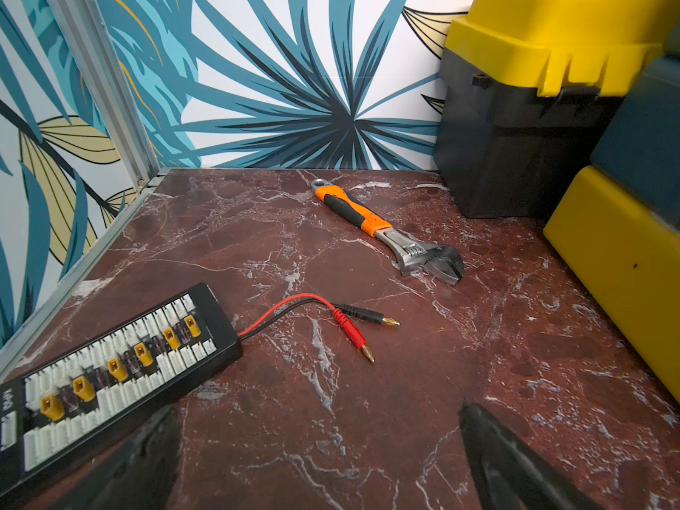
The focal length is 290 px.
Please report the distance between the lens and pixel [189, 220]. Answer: Around 31.6 centimeters
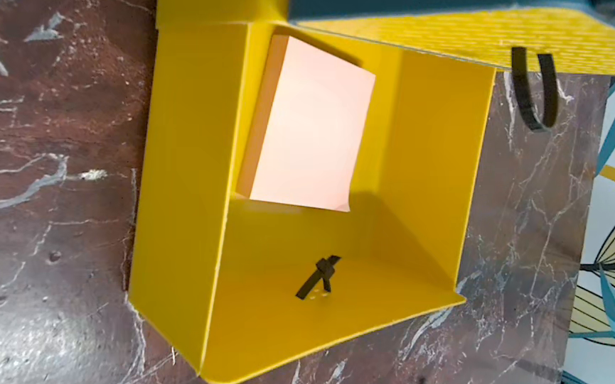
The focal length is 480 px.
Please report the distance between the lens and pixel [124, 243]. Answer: Around 20.2 centimeters
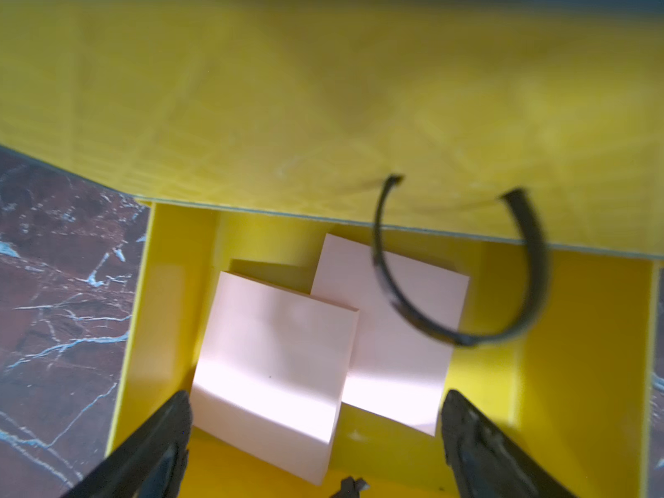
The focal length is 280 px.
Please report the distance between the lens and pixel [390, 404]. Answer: Around 14.5 centimeters
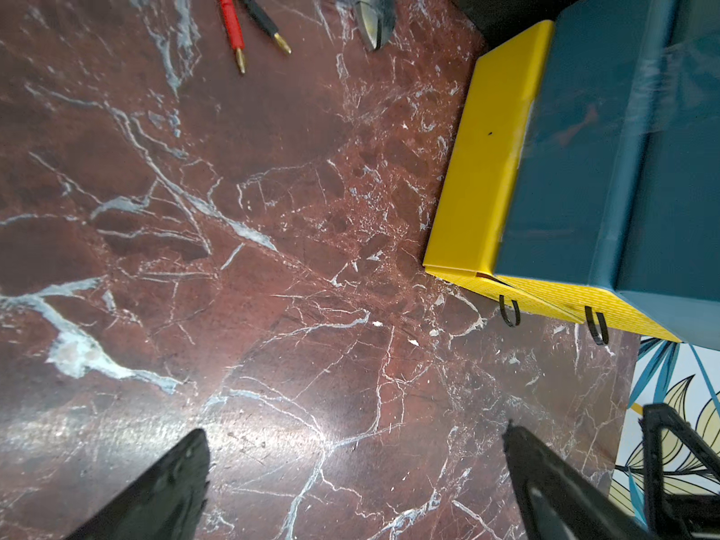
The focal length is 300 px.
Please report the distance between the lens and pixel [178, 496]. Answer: Around 8.0 centimeters
